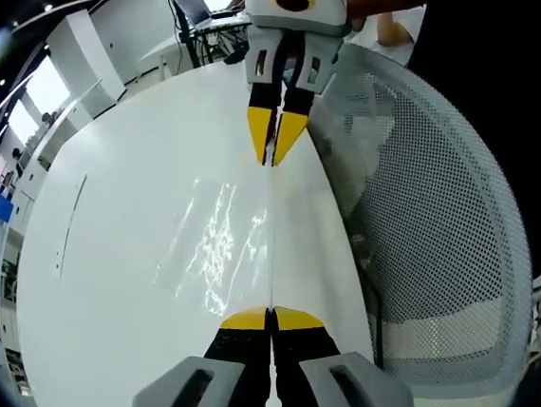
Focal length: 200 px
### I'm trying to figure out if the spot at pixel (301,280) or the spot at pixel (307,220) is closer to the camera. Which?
spot at pixel (301,280)

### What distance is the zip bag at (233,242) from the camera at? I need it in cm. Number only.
24.2

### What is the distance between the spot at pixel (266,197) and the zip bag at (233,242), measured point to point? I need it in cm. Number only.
7.3

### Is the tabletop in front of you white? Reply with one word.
Yes

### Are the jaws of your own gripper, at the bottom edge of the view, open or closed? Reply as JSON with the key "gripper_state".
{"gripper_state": "closed"}

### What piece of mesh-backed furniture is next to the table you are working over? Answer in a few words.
A grey mesh chair

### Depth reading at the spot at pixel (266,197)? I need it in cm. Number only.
26.9

